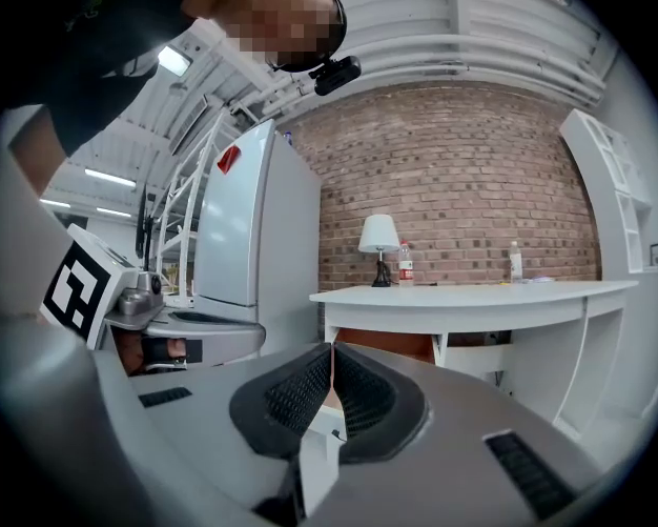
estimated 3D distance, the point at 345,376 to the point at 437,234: 0.949 meters
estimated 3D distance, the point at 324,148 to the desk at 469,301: 1.404 meters
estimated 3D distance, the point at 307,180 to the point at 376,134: 0.680 meters
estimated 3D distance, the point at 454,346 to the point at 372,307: 0.735 meters
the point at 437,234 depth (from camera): 0.781 meters
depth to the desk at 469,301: 0.250 meters
